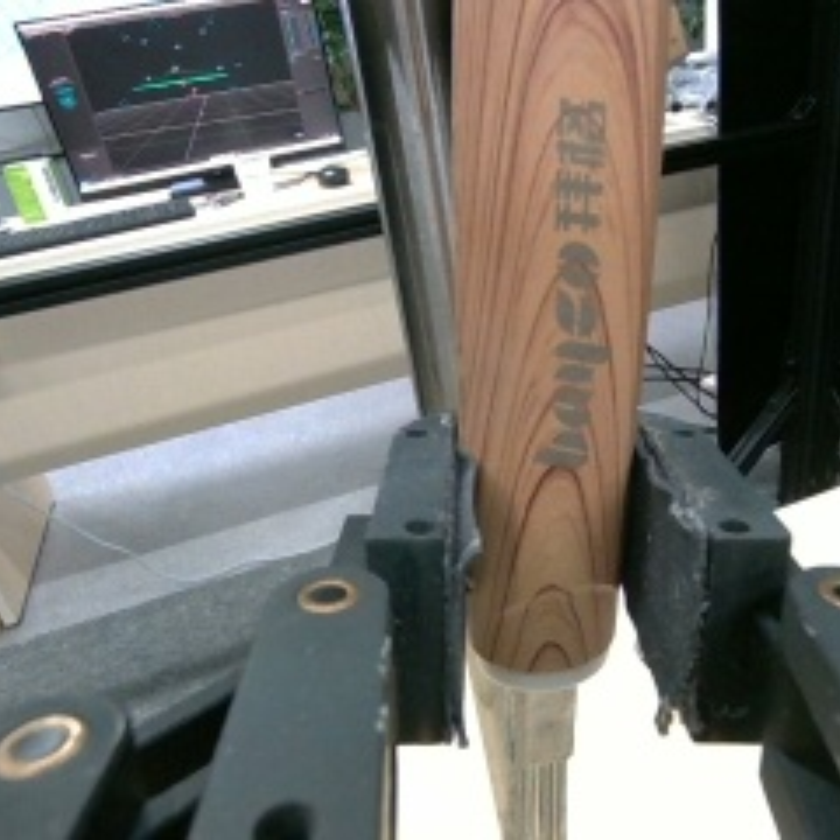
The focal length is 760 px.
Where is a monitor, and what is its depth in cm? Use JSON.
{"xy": [176, 85], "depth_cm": 152.6}
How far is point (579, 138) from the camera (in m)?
0.084
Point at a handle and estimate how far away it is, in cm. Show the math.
Position in the image: (554, 264)
Edges: (460, 339), (645, 339)
Apparent size = 645 - 460 = 185 px
True size ≈ 2.3 cm
Distance = focal length × true size / apparent size = 760 × 2.3 / 185 = 9.4 cm
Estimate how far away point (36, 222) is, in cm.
155.4
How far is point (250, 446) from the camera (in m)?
2.084
